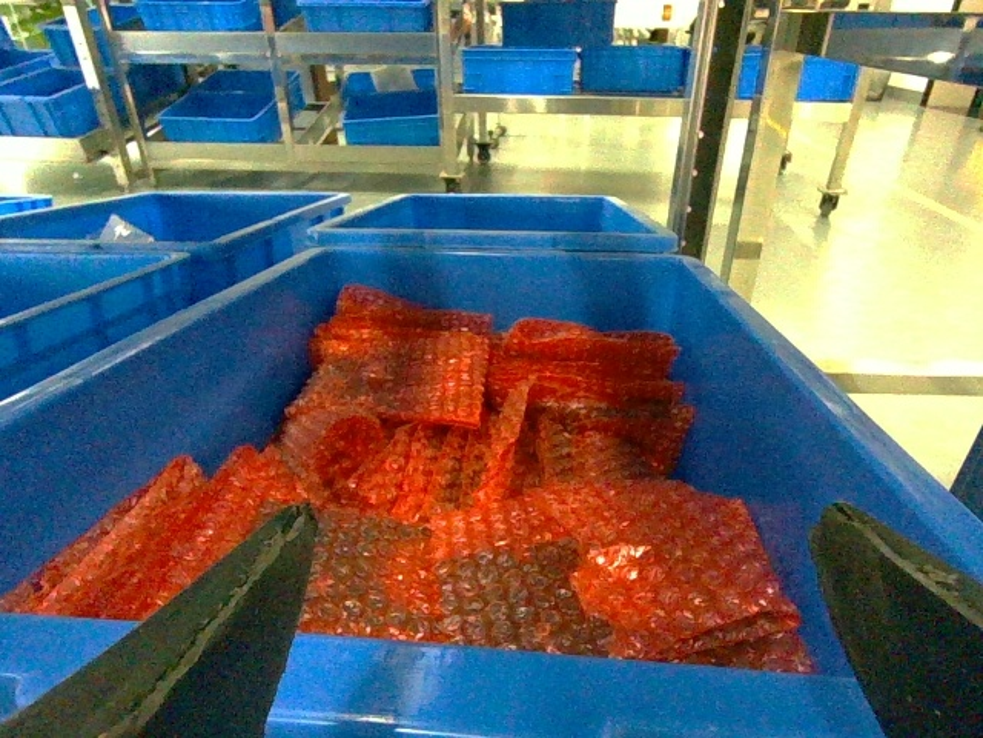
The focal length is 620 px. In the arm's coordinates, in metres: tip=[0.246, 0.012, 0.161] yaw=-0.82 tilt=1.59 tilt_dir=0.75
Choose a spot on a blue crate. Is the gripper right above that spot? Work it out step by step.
Blue crate: at (768, 400)
Where the gripper would land: (542, 705)
Error right in the picture ≈ 0.124 m
Error up in the picture ≈ 0.190 m
Picture right, in the arm's axes = (cos(yaw), sin(yaw)) = (cos(-0.82), sin(-0.82)) = (0.682, -0.731)
Picture up, in the arm's axes = (-sin(yaw), cos(yaw)) = (0.731, 0.682)
Move = error right × picture right + error up × picture up = 0.124 × (0.682, -0.731) + 0.190 × (0.731, 0.682) = (0.223, 0.039) m
Target = tip + move = (0.246, 0.012) + (0.223, 0.039) = (0.469, 0.051) m
Length of the move = √(0.223² + 0.039²) = 0.226 m
Lined up (within 0.02 m)? 0.226 ≥ 0.02, so no
